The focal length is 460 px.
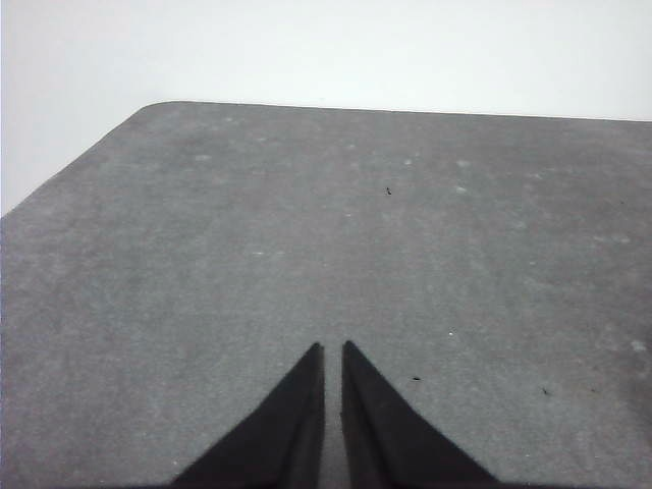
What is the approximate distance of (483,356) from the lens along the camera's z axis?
28.6cm

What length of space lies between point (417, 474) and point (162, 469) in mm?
191

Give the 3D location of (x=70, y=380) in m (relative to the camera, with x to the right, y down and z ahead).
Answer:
(-0.147, 0.076, 0.260)

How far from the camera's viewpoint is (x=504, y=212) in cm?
44.7

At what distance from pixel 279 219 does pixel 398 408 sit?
342mm

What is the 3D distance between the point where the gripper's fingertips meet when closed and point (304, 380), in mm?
25

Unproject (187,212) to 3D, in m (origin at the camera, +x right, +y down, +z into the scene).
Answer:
(-0.133, -0.030, 0.424)

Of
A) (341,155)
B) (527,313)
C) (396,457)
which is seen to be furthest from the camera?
(341,155)

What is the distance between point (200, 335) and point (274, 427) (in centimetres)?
22.5

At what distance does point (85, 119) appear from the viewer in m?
0.717

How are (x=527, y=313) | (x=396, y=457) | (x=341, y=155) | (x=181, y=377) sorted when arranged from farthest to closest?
(x=341, y=155) → (x=527, y=313) → (x=181, y=377) → (x=396, y=457)

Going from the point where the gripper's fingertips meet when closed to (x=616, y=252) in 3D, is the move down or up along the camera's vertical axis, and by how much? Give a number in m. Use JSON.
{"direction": "up", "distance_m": 0.024}

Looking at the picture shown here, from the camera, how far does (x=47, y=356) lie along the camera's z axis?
27.4 centimetres

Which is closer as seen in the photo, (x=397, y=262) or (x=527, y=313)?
(x=527, y=313)

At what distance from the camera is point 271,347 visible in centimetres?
28.6

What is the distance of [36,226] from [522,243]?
415mm

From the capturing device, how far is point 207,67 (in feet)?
2.218

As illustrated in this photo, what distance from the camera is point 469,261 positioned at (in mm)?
374

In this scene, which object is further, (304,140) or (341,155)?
(304,140)

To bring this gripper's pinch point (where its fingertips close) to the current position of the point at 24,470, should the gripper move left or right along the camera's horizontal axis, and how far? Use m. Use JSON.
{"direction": "left", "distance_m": 0.145}

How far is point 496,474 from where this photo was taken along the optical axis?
0.728ft

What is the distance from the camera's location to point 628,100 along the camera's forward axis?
697 mm

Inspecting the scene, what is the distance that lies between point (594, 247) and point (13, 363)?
0.435 m

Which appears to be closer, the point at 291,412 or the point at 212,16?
the point at 291,412

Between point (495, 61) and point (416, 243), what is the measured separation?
414 mm

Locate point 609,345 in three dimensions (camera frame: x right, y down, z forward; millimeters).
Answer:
(177, 65, 298)

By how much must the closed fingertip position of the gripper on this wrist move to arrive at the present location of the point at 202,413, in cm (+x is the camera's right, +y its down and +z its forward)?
(-7.0, 5.9, 12.2)
